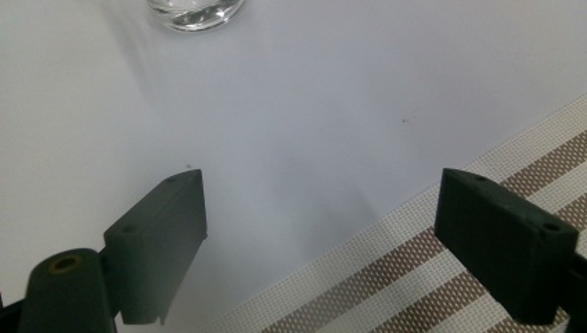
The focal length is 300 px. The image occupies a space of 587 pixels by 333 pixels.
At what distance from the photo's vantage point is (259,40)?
180 millimetres

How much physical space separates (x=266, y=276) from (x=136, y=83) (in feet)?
0.438

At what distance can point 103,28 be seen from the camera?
193 mm

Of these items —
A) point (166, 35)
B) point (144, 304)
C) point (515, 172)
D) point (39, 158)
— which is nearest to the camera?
point (144, 304)

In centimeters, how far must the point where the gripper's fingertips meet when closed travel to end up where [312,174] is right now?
3.9

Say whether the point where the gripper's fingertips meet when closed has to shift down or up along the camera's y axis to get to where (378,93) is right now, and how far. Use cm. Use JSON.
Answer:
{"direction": "up", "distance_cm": 4.6}

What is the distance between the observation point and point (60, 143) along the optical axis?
0.168 metres

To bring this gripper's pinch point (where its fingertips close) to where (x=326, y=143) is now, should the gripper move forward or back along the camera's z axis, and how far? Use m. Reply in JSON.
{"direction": "forward", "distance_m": 0.044}

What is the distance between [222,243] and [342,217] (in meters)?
0.059

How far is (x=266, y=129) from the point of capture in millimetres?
161

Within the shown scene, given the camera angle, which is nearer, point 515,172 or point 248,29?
point 515,172

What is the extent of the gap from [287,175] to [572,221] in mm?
132

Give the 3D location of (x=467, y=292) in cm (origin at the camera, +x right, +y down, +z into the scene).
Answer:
(7.6, 5.5, 13.0)

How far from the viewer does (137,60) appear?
0.182m

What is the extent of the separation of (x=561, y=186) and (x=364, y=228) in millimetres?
95

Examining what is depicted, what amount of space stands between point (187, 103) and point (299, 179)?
0.256 feet

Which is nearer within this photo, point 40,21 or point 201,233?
point 201,233

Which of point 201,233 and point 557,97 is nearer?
point 201,233

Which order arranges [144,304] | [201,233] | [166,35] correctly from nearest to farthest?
[144,304] → [201,233] → [166,35]

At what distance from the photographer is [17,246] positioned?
151mm

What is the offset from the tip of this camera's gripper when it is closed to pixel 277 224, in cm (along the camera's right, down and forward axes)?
(-1.6, 2.1, 3.3)

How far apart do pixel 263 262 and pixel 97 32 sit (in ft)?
0.590

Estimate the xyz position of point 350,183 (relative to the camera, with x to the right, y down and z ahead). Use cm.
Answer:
(2.9, 0.9, 14.9)

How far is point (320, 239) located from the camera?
14.1 centimetres

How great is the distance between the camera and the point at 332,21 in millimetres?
181

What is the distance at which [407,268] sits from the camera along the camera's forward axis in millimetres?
135

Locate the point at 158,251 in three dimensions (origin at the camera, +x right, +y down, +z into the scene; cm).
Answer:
(-3.2, 2.0, 7.0)
